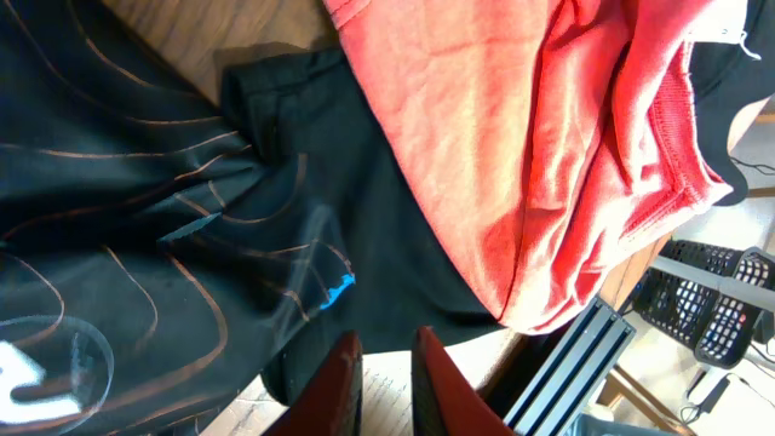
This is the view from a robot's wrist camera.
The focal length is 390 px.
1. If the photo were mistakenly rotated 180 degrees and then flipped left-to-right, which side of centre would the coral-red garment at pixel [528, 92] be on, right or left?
right
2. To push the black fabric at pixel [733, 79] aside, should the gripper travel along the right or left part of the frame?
right
